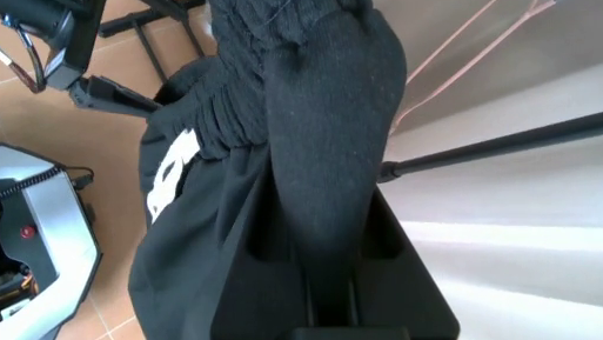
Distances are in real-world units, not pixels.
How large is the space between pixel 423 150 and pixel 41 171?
0.935 meters

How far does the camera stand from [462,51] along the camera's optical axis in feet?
2.254

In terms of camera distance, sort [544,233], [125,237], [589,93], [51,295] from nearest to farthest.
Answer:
[589,93] → [544,233] → [51,295] → [125,237]

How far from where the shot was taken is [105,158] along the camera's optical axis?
1202mm

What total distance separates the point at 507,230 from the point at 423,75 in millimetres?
345

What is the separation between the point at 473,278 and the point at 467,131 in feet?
1.223

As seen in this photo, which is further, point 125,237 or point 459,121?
point 125,237

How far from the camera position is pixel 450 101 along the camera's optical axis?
0.739m

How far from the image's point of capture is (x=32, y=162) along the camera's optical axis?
0.921 m

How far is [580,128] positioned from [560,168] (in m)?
0.302

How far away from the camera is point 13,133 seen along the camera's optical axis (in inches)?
43.57

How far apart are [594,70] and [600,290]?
1.212 ft

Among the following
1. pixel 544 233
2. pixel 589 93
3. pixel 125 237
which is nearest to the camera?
pixel 589 93

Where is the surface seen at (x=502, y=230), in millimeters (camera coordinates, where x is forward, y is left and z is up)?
(771, -395, -118)

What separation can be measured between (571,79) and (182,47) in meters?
1.179

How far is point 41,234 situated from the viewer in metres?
0.903

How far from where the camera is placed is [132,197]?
1.221 meters

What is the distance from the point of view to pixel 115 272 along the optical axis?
118.0 centimetres

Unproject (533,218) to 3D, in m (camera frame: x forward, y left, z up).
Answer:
(0.688, -0.406, -0.084)

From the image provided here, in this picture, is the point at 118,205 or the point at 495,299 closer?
the point at 495,299

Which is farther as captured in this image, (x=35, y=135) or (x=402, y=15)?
(x=35, y=135)

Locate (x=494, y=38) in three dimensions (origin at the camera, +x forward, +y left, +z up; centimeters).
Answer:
(62.4, -31.2, 21.4)

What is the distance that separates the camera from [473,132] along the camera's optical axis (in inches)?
29.04
